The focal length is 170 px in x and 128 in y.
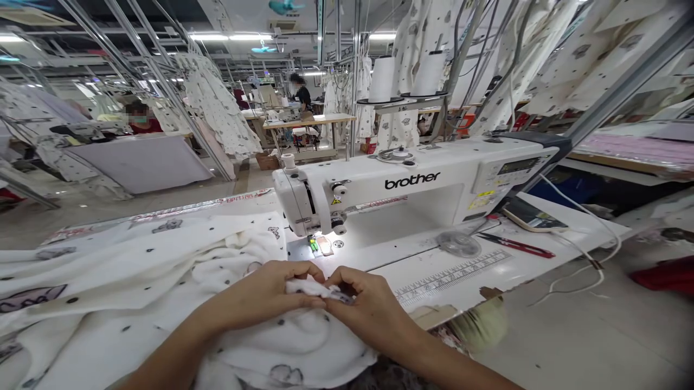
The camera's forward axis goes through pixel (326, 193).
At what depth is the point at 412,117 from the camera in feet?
3.206

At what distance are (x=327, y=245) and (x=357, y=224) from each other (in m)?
0.095

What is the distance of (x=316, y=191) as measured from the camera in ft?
0.548

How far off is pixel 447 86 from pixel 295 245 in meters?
0.666

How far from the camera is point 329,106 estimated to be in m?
2.423

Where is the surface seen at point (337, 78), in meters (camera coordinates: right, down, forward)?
(0.147, -2.003, 2.211)

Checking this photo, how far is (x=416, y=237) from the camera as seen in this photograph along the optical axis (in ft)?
1.159

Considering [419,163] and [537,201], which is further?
[537,201]

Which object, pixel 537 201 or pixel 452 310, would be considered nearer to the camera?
pixel 452 310

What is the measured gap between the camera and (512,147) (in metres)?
0.276

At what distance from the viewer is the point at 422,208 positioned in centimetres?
42.6

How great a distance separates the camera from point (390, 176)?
0.224 meters

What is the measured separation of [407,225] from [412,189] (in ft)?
0.581

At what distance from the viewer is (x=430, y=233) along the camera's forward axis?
35.8cm

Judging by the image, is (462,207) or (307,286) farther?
(462,207)

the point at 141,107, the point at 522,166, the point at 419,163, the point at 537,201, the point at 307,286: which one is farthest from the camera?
the point at 141,107

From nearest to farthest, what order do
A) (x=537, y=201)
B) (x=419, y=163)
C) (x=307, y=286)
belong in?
(x=307, y=286)
(x=419, y=163)
(x=537, y=201)

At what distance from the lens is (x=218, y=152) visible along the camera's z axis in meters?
2.101

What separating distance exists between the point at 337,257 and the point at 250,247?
0.548 feet

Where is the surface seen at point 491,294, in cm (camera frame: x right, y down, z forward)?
(24.6, 19.7, 25.0)

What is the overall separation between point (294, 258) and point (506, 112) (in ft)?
6.721

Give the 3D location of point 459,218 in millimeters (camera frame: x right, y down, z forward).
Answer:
(292, 69, 370)

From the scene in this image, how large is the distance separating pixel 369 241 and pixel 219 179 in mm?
2532
